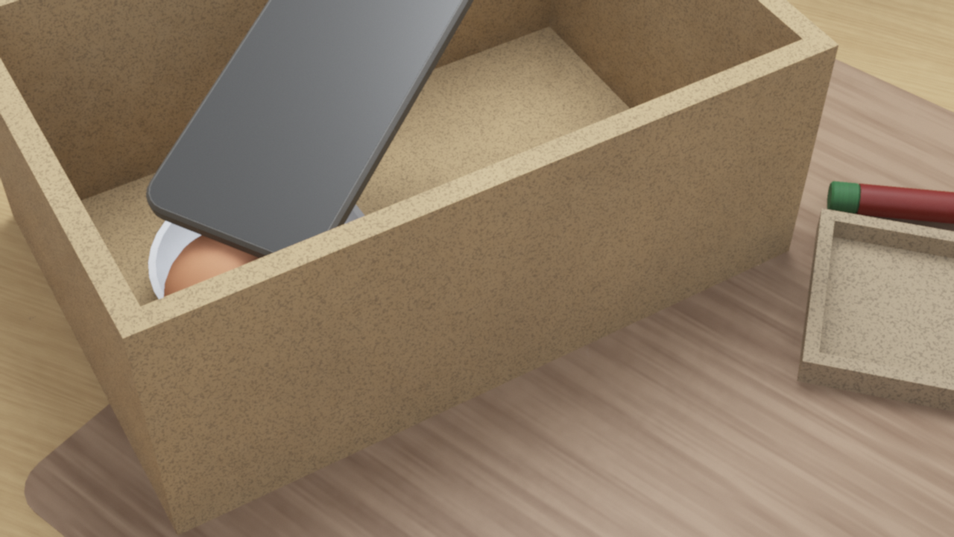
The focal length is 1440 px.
Q1. What depth does the camera see point column 279, row 25 at?
A. 146.0 cm
B. 92.5 cm
C. 58.6 cm
D. 37.1 cm
A1. C. 58.6 cm

Q2. Say how far point column 92, row 212 is from point column 279, row 25.
A. 15.0 cm
B. 4.6 cm
C. 8.3 cm
D. 27.0 cm
A2. A. 15.0 cm

Q3. What is the depth value of point column 584, row 122?
A. 71.5 cm
B. 46.4 cm
C. 30.0 cm
D. 19.5 cm
A3. A. 71.5 cm

Q4. Does point column 590, row 59 or point column 321, row 398 sit farther from the camera?
A. point column 590, row 59
B. point column 321, row 398
A4. A. point column 590, row 59

Q5. How far does the camera sit from point column 258, row 94?
A. 12.9 cm
B. 21.1 cm
C. 34.7 cm
D. 57.0 cm
A5. D. 57.0 cm

Q6. Tell me the distance from the viewpoint to point column 204, row 84.
A. 102.4 cm
B. 67.0 cm
A6. B. 67.0 cm

